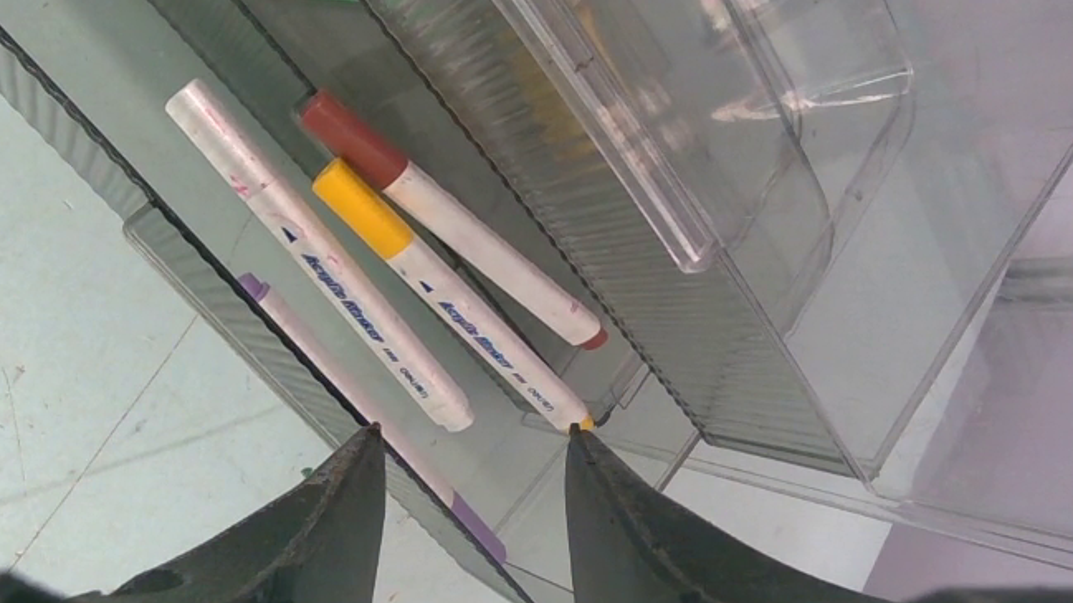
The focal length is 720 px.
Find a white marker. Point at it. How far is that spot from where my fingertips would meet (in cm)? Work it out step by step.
Where the fingertips would meet: at (474, 441), depth: about 14.9 cm
White marker: at (283, 212), depth: about 18.4 cm
Forward = object depth - fingertip depth = 18.4 - 14.9 = 3.5 cm
Right of the fingertips: about -5.0 cm
Down from the fingertips: about -5.5 cm
Total distance = sqrt(forward^2 + right^2 + down^2) = sqrt(3.5^2 + (-5.0)^2 + (-5.5)^2) = 8.2 cm
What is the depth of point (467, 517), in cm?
18.7
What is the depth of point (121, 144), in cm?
22.9
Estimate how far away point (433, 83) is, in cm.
16.0
